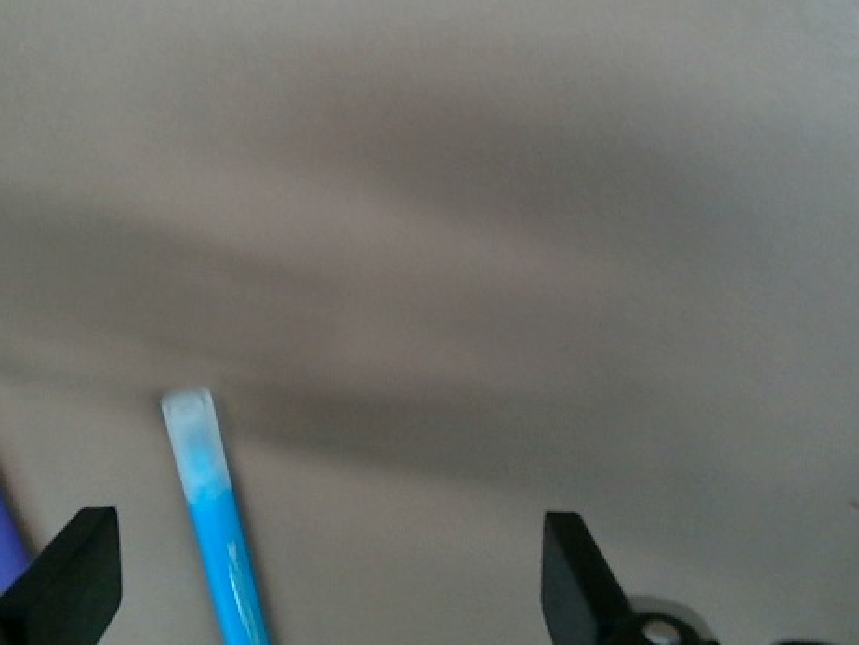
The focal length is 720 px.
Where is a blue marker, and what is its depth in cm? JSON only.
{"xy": [220, 545], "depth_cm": 24.1}
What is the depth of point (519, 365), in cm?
22.4
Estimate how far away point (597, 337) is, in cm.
22.1
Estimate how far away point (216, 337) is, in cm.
21.9
